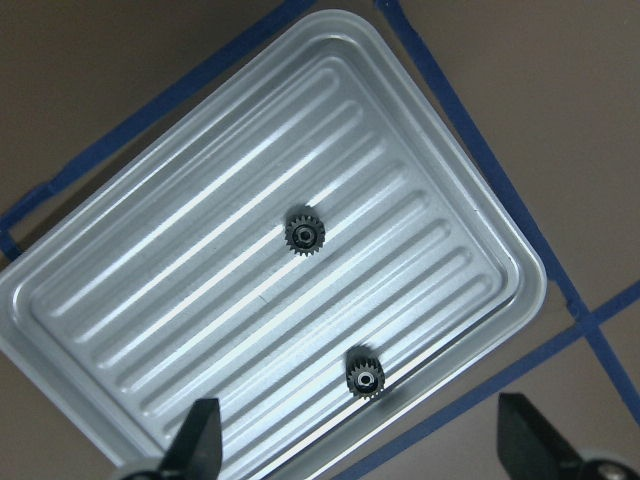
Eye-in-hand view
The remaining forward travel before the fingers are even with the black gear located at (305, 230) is 0.088 metres.
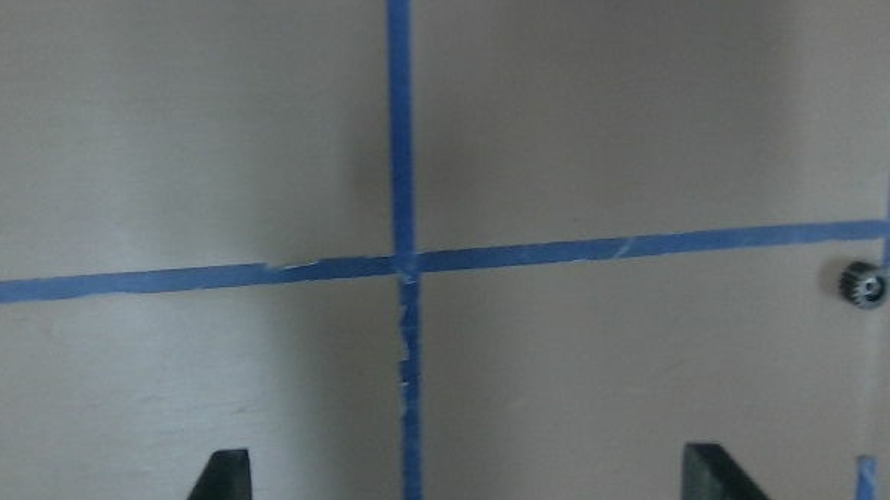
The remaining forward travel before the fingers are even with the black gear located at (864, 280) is 0.185 metres.
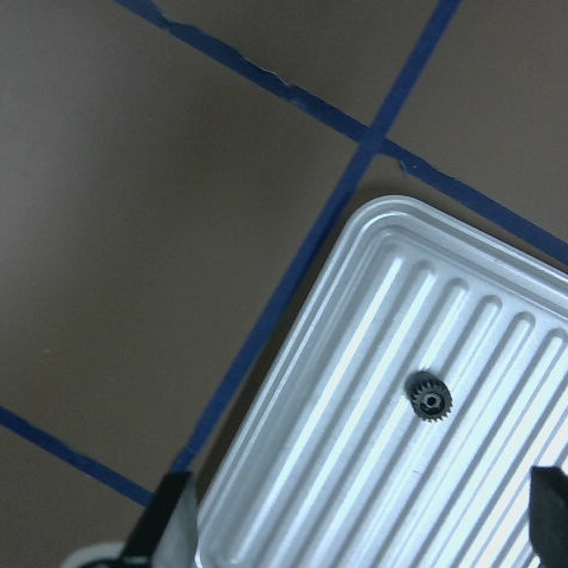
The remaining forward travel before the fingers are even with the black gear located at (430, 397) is 0.133 metres.
